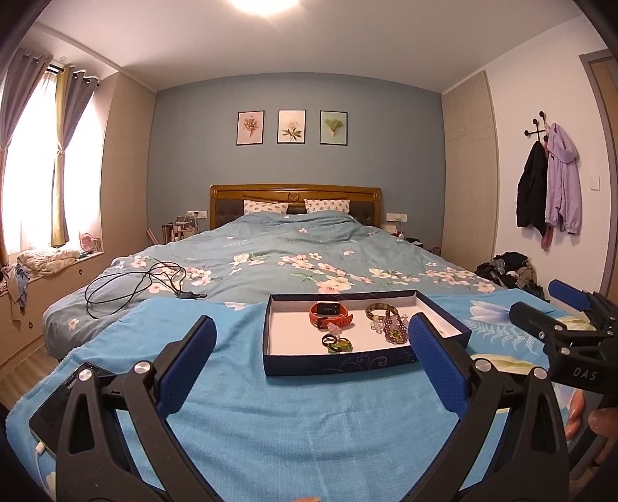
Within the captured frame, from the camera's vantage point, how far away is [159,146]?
2258mm

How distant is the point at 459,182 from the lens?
217.5cm

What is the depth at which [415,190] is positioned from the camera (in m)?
2.48

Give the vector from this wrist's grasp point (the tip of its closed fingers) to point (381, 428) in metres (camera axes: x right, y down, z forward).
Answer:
(0.067, 0.138, 0.042)

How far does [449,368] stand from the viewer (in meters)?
0.07

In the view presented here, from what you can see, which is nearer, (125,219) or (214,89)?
(125,219)

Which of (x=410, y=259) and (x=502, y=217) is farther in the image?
(x=502, y=217)

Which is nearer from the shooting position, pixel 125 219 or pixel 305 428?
pixel 305 428

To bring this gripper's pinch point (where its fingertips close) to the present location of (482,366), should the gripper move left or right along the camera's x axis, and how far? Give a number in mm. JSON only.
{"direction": "right", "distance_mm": 58}

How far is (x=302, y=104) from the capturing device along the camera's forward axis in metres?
2.26

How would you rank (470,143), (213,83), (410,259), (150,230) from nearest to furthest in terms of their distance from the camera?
(410,259), (470,143), (213,83), (150,230)

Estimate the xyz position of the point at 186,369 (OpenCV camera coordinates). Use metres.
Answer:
(-0.047, 0.046, 0.073)

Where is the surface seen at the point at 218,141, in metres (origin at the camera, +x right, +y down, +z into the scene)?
(-1.037, -1.183, 2.301)

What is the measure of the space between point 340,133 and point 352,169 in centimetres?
41.9

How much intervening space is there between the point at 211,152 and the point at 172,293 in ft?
7.03

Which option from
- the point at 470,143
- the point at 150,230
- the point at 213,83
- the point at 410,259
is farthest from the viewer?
the point at 150,230

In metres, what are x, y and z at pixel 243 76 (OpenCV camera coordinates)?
(-0.792, -2.004, 2.146)

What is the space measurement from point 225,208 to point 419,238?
2193mm

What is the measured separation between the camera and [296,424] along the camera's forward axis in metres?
0.18

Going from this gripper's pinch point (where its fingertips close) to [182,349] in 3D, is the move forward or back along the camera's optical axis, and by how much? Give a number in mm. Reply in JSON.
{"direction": "back", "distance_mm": 55}

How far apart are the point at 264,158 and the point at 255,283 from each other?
2.02 meters

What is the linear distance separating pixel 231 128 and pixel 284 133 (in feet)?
1.95

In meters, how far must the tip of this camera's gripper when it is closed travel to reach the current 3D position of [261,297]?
0.51

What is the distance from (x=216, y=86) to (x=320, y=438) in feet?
10.14

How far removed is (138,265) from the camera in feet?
2.83

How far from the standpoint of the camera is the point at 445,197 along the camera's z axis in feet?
8.21

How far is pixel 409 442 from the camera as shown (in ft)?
0.49
